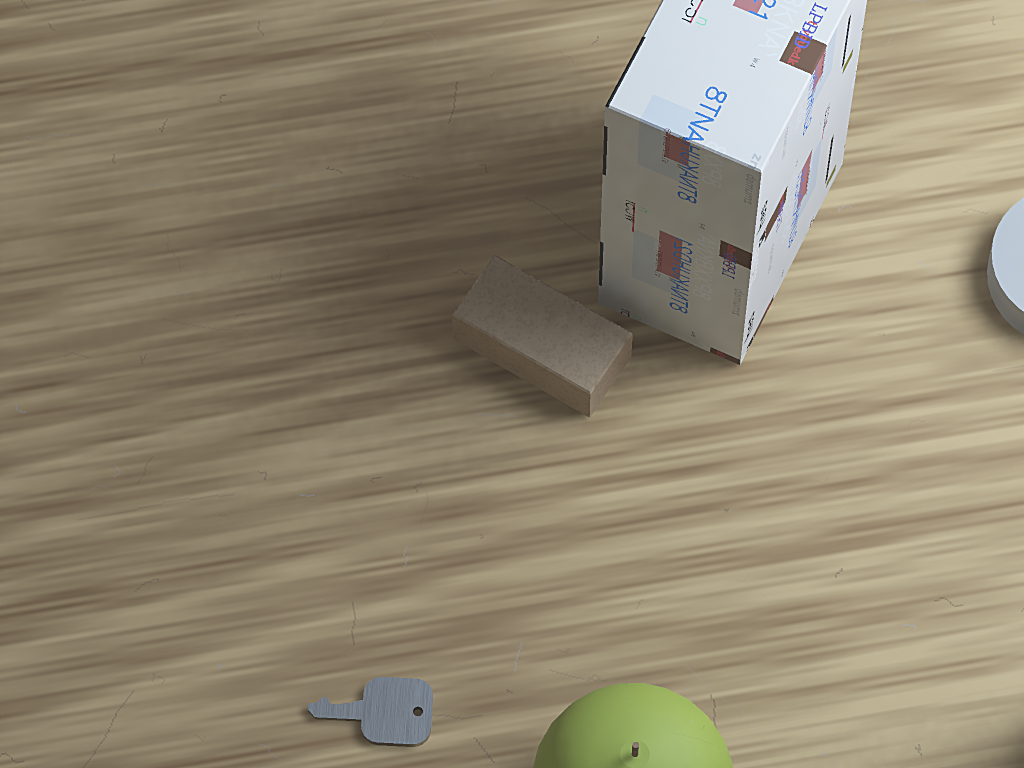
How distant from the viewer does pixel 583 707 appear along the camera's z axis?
1.555 metres

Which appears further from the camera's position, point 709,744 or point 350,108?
point 350,108

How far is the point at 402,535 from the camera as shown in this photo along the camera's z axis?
164.8 centimetres

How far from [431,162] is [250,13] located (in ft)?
0.344

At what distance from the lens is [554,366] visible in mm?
1651

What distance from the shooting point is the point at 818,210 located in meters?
1.705

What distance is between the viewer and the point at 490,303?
166.2cm

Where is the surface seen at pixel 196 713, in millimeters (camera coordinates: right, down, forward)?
(-124, 129, 1617)

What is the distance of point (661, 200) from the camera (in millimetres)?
1578

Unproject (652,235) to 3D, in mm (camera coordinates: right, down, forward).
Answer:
(55, -58, 1609)

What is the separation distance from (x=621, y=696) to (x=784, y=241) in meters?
0.211

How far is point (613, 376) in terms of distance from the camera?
1.667 m

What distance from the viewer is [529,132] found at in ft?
5.648

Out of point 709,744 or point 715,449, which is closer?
point 709,744

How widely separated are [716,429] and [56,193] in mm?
292

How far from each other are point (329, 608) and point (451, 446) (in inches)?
3.33
